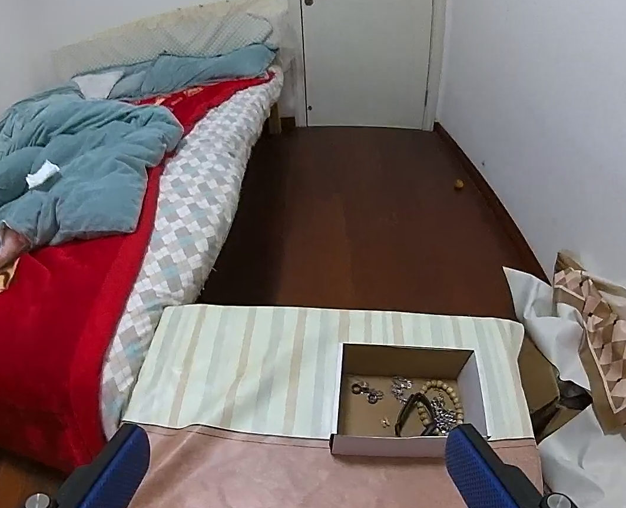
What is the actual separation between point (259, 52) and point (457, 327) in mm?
1819

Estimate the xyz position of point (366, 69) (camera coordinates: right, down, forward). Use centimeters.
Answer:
(34.5, -120.3, 210.3)

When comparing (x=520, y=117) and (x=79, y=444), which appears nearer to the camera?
(x=79, y=444)

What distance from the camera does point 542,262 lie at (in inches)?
46.58

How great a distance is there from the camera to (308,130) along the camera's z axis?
7.628 feet

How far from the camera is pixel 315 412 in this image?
0.427 m

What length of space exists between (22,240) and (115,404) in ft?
1.612

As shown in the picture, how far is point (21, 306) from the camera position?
49.2 cm

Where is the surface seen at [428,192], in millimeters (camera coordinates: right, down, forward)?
(565, -316, 1708)

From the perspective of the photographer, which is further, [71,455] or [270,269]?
[270,269]

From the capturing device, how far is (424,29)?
6.192 feet

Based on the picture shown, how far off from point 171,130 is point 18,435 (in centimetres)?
84.0

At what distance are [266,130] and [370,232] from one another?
124.4 centimetres

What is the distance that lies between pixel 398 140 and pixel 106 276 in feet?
6.665

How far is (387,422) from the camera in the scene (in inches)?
16.21

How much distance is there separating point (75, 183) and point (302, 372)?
636 millimetres

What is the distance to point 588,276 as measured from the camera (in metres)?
0.817

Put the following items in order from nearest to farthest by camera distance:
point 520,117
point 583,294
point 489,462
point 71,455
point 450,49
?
point 489,462 < point 71,455 < point 583,294 < point 520,117 < point 450,49

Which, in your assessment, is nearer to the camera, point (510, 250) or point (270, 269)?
point (270, 269)

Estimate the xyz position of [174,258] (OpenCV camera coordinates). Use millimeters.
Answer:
(-257, 2, 641)

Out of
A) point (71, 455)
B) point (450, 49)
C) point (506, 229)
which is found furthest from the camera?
point (450, 49)

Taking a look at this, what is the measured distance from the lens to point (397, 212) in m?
1.564

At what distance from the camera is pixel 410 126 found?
93.30 inches
